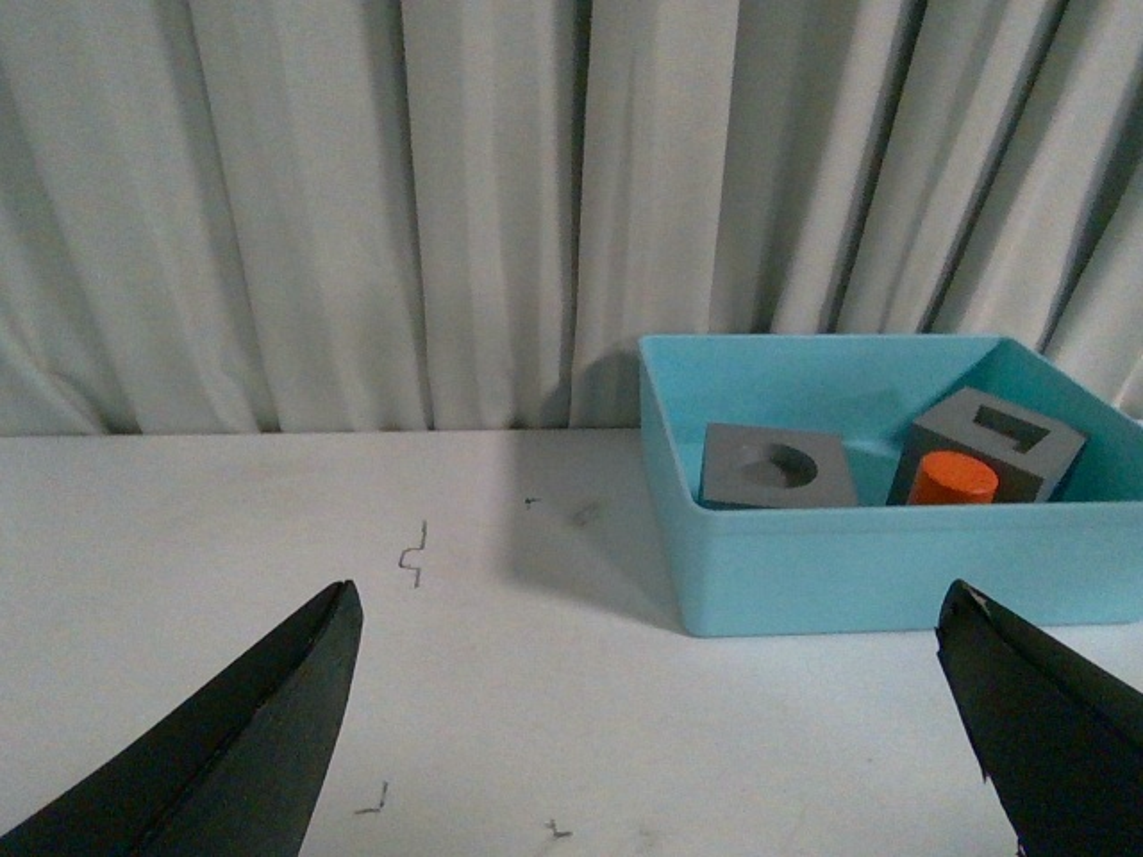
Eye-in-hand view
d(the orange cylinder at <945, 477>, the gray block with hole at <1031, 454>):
3.0 inches.
